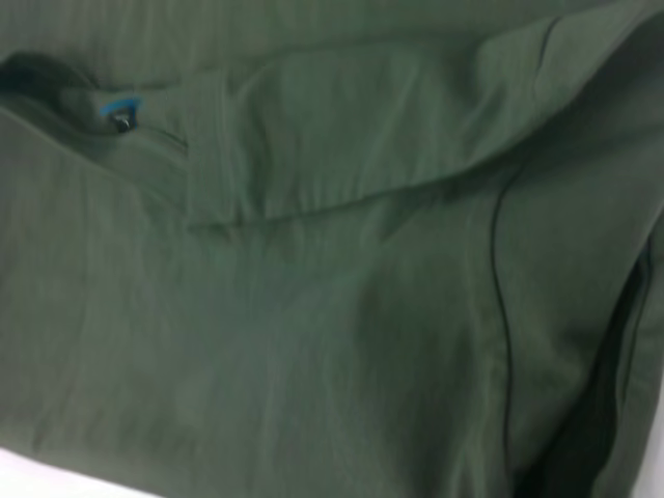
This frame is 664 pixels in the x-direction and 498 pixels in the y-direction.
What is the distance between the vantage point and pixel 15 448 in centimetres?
39.1
